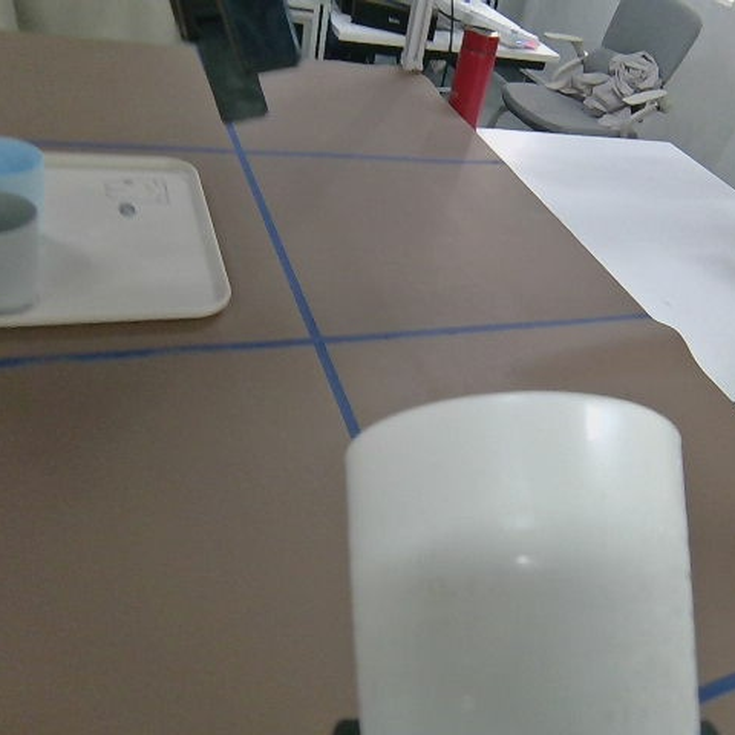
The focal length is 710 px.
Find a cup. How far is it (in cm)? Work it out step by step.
Location: (3, 218)
Edges: (5, 192), (5, 313)
Size in pixels = 313 - 192 = 121 px
True size ≈ 9.1 cm
Depth = focal length × true size / size in pixels = 710 × 9.1 / 121 = 53.4 cm
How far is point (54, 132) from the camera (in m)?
0.715
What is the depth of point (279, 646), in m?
0.413
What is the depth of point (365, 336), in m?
0.634
